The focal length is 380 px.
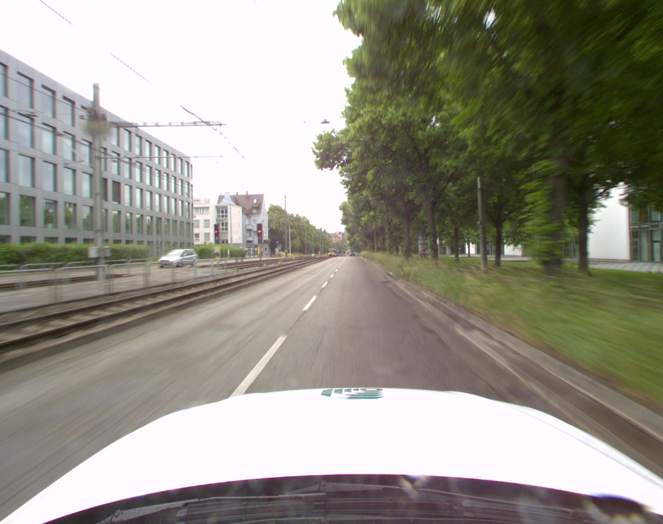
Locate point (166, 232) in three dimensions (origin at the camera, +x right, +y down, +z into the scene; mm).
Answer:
(-25596, -4707, 59840)

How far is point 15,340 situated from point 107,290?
23.0 feet

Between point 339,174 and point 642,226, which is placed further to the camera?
point 642,226

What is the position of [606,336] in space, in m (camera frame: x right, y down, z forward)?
(2.76, 0.73, 3.70)

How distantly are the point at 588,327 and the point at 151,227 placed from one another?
192 ft

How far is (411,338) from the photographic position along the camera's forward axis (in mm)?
6702

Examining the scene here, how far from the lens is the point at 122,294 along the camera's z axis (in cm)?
1311

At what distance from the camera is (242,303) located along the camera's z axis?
36.9 feet

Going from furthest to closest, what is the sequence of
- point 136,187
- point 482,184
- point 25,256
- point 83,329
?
point 136,187 → point 25,256 → point 482,184 → point 83,329

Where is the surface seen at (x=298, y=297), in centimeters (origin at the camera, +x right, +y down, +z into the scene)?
(-105, 113, 1253)

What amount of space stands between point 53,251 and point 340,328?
95.3 ft

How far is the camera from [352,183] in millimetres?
19422

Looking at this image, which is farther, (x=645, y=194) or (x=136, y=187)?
(x=136, y=187)

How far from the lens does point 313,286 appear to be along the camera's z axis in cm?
1617

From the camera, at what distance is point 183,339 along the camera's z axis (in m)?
6.85

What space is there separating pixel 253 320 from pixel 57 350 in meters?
3.57

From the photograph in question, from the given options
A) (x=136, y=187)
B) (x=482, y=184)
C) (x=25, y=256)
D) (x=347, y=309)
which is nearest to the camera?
(x=347, y=309)

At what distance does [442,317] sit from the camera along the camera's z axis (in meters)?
8.25

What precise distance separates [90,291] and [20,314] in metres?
4.86

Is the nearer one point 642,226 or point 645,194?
point 645,194

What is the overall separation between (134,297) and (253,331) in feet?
24.9

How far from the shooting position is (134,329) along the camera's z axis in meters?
7.61

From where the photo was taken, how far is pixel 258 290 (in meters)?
14.7
